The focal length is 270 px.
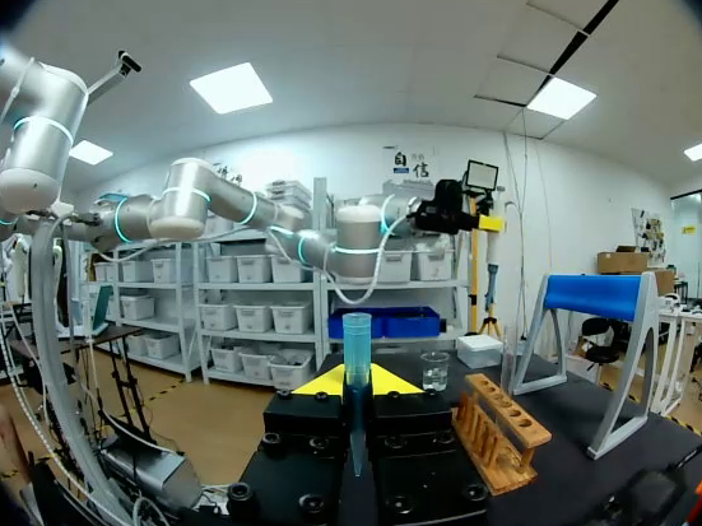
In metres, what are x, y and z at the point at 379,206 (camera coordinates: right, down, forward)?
(0.065, -0.131, 0.617)

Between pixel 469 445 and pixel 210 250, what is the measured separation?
2.789 meters

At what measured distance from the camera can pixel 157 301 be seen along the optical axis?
8.992 feet

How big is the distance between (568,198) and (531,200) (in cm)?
64.5

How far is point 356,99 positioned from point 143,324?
3.156 m

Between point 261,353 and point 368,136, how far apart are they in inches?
95.99

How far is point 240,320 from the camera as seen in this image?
2129mm

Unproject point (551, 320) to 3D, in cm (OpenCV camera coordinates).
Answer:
(224.1, 63.4, 235.9)

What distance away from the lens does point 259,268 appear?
7.126 feet

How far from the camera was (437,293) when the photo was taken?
8.205 feet

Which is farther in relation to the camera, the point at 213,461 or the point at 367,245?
the point at 213,461

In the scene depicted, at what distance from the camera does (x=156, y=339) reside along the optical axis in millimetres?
2257

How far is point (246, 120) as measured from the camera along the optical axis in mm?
2414

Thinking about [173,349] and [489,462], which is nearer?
[489,462]

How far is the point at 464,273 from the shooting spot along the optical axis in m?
2.366

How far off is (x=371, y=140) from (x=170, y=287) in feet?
8.222

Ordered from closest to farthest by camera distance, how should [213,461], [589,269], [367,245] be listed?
[367,245] → [213,461] → [589,269]

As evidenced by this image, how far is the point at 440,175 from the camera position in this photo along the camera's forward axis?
8.377 ft

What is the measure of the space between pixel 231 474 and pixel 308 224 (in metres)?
1.999

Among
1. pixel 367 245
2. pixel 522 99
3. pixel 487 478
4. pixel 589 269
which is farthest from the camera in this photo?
pixel 589 269

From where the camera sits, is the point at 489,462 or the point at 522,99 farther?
the point at 522,99

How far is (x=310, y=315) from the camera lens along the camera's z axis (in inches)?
89.34

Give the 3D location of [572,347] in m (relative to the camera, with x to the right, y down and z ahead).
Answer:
(2.438, 0.916, 2.104)
